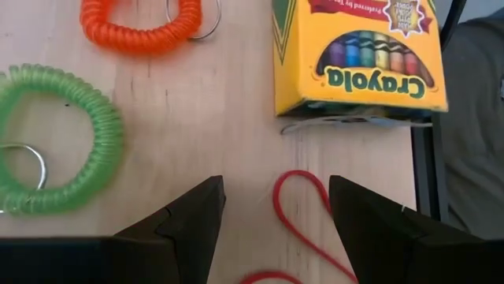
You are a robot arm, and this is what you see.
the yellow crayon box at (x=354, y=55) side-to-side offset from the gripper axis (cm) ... right 3
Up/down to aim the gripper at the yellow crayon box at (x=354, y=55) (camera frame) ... up
